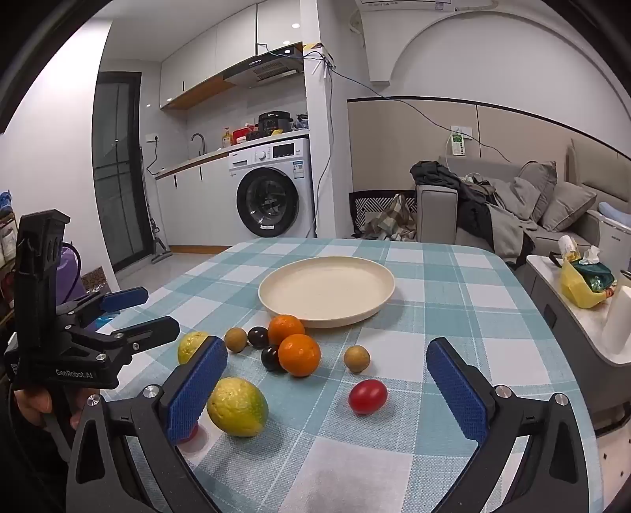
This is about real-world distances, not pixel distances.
The distance separating the spot at column 504, row 151 and the spot at column 171, row 254 is roughly 3.42 metres.
In this image, the depth of the spot at column 504, row 151 is roughly 1.36 metres.
The depth of the spot at column 234, row 196 is 1.74 metres.
Measured from the camera, the spot at column 250, row 215 is 1.65 metres away.
From where the picture was taken, the spot at column 405, row 349 is about 0.25 metres away.
Going straight from the spot at column 297, row 149 to the spot at column 234, row 196 covers 0.65 metres.
From the viewpoint of this photo, the spot at column 297, row 149 is 1.43 metres away.
From the lens, the spot at column 431, row 362 is about 0.10 metres away.
